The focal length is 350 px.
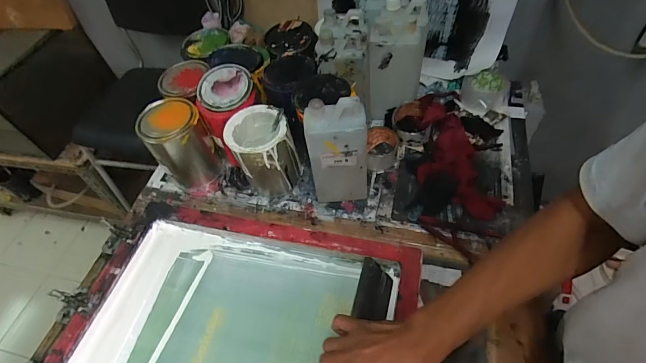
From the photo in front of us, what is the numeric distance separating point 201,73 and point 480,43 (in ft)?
1.969

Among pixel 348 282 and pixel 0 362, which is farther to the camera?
pixel 0 362

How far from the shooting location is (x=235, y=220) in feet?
2.062

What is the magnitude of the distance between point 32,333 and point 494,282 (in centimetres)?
166.6

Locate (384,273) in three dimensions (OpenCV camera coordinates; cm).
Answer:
(10.2, 14.9, 57.3)

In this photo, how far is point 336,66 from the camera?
2.088ft

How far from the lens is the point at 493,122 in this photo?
728 mm

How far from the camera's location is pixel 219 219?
0.630 meters

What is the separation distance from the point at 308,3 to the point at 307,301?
627mm

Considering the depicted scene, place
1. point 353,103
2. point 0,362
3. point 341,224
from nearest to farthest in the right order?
point 353,103 → point 341,224 → point 0,362

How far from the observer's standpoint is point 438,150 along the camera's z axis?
2.233ft

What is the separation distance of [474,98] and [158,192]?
0.689m

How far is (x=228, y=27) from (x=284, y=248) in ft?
1.827

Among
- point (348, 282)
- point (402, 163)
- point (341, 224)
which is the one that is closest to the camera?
point (348, 282)

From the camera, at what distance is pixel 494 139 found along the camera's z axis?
28.19 inches

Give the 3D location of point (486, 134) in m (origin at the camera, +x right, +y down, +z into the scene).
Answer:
(0.338, -0.096, 0.717)

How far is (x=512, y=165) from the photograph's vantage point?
66.3 cm

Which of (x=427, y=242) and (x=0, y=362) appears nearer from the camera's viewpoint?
(x=427, y=242)

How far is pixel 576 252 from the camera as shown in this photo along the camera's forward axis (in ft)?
1.182

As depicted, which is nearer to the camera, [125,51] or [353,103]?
[353,103]

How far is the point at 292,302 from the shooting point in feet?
1.842

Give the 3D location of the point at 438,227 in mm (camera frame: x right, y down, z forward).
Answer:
(201, 81, 609)

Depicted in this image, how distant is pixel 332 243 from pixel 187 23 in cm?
84.5
